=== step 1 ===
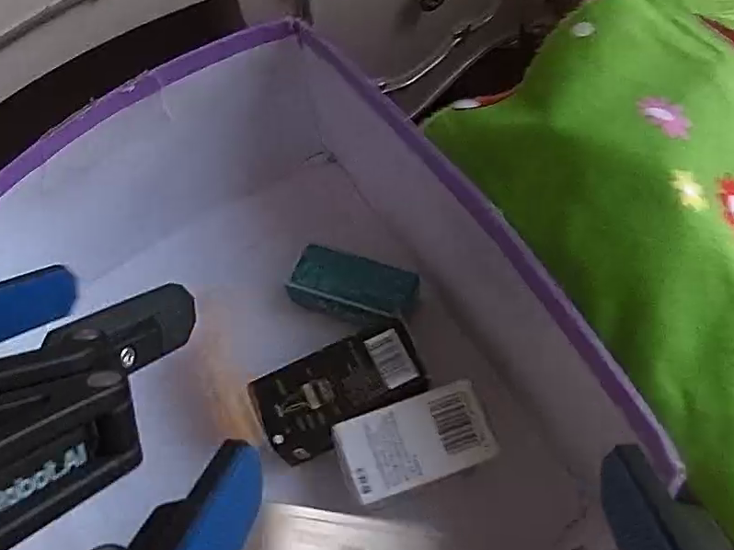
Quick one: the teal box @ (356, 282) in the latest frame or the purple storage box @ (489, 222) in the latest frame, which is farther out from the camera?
teal box
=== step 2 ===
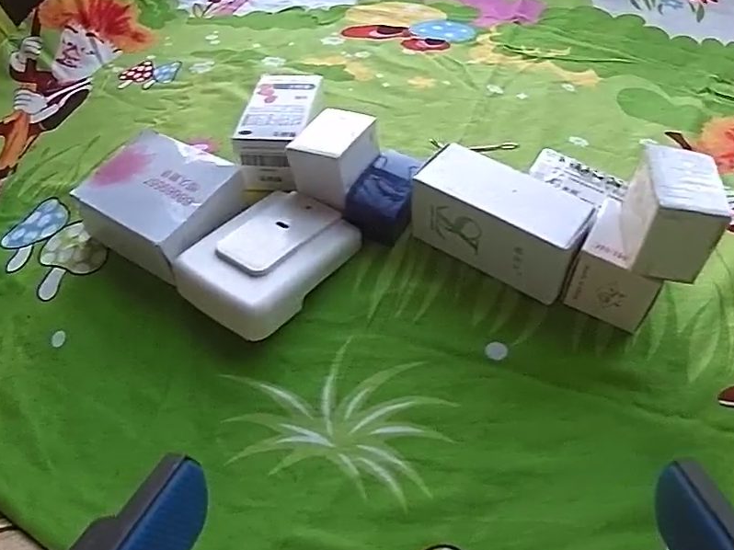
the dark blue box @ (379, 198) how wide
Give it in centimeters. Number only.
3.2
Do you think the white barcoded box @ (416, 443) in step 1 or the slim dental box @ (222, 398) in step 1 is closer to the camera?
white barcoded box
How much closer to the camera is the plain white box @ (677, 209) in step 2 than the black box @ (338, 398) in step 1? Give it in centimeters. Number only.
5.6
